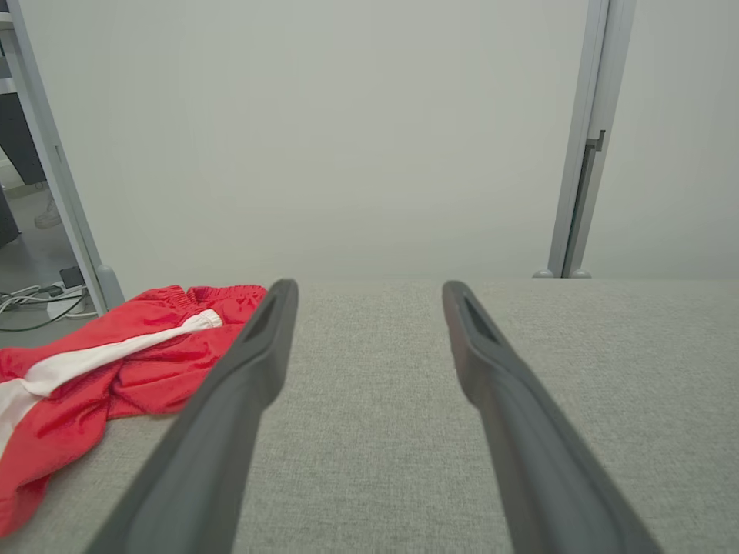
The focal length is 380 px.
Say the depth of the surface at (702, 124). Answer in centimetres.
57.7 centimetres
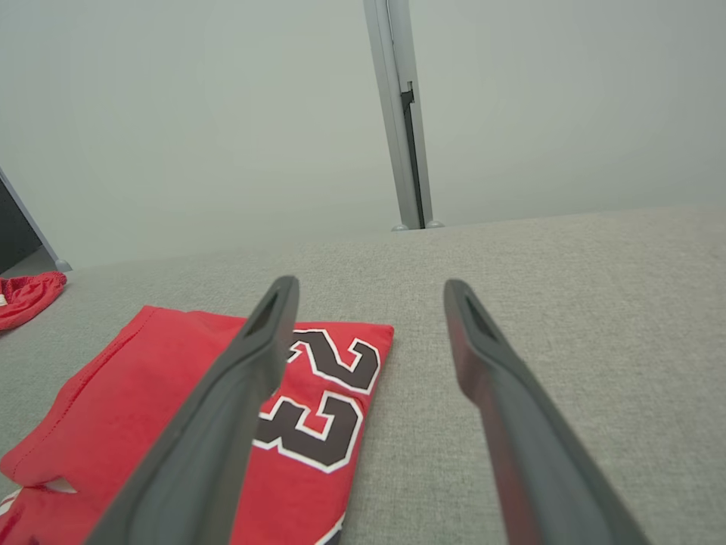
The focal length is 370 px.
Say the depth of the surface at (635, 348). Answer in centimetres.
22.0 centimetres
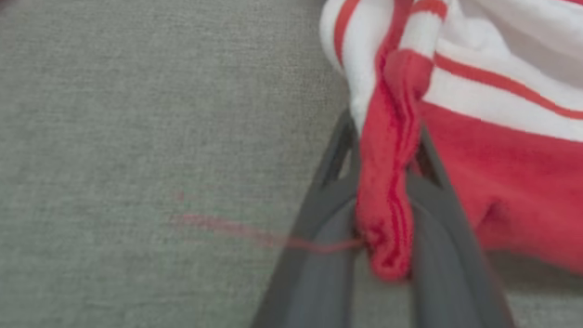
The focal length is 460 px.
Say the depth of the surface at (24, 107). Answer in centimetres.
17.4 centimetres
